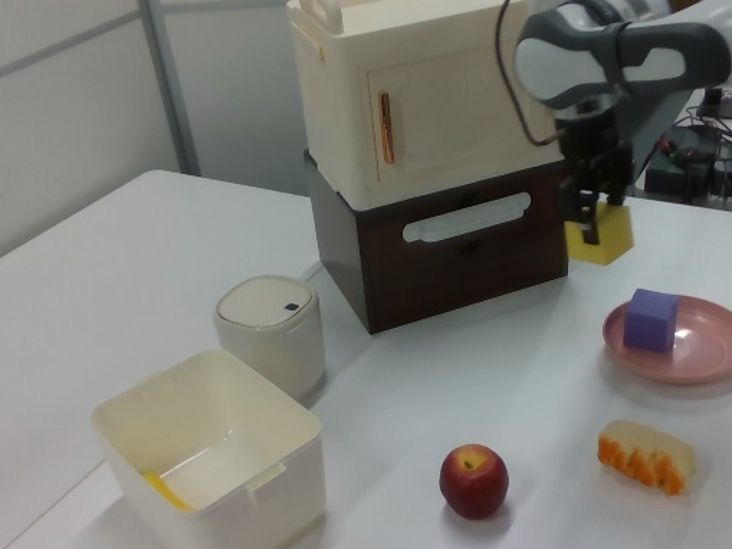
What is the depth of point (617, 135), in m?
1.071
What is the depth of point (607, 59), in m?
0.832
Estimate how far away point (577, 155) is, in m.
1.073
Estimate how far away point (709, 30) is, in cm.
74.8
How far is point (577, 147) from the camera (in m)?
1.067
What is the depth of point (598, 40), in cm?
83.2
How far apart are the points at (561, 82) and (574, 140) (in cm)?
18.4
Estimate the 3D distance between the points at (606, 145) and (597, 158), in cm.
3.5
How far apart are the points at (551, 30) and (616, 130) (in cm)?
22.9
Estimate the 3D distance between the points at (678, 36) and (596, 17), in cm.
14.3
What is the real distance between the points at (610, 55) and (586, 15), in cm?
8.6
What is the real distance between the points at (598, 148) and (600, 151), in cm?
0.4
